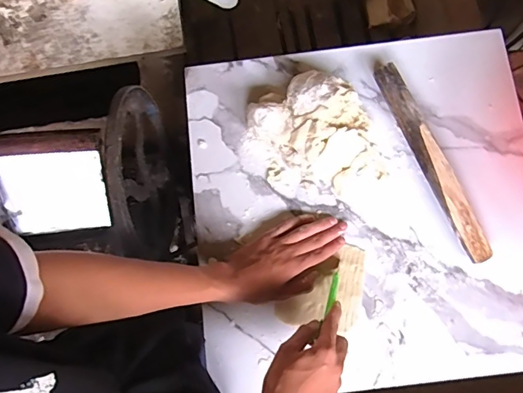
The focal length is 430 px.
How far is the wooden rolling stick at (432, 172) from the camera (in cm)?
61.1
